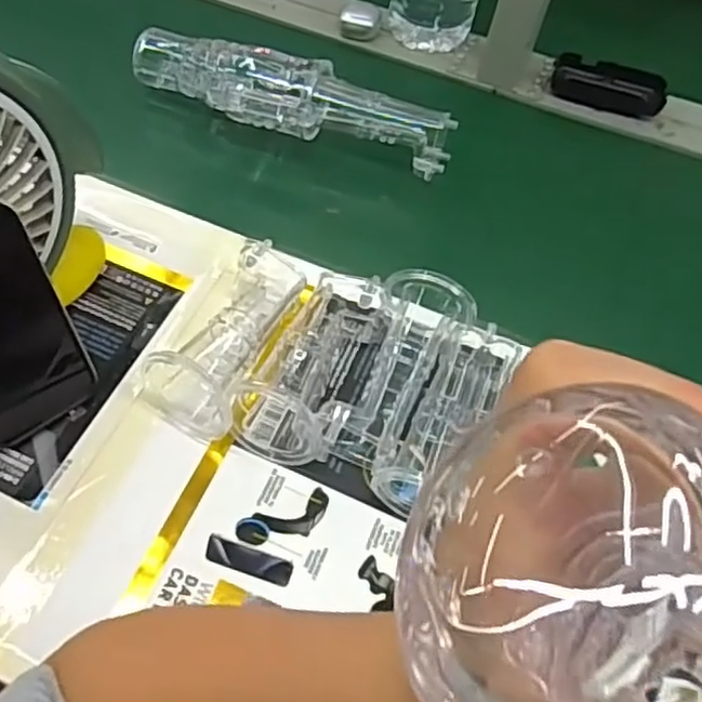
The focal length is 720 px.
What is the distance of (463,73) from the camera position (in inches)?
29.08

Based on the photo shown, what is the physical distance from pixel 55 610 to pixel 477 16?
66.6 centimetres

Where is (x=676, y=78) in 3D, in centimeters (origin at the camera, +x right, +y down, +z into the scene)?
(46.1, -39.0, 102.4)

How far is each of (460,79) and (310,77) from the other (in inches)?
7.74

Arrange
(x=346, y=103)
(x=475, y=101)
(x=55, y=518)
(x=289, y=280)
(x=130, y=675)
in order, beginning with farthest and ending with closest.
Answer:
(x=475, y=101) > (x=346, y=103) > (x=289, y=280) > (x=55, y=518) > (x=130, y=675)

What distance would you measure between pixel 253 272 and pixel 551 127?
38.5 centimetres

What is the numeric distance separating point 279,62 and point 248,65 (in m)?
0.028

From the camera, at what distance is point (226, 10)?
29.41 inches

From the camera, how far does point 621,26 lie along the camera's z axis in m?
0.981

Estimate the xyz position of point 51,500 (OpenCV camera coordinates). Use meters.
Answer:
(-0.184, 0.090, 0.442)

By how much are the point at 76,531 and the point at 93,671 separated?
5.40 inches

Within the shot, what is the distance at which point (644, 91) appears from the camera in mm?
723

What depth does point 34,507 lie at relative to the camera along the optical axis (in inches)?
17.28

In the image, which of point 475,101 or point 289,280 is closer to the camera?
point 289,280

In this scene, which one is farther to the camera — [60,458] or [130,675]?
[60,458]

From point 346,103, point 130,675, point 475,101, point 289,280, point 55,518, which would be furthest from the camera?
point 475,101

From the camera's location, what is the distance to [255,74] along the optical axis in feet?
1.998

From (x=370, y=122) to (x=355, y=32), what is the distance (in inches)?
7.20

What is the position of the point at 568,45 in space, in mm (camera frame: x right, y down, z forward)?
(308, -435, 1008)

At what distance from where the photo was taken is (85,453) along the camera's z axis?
461 mm

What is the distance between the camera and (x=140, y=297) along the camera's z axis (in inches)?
20.81

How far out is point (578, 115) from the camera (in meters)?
0.730

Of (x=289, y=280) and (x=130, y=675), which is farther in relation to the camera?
(x=289, y=280)
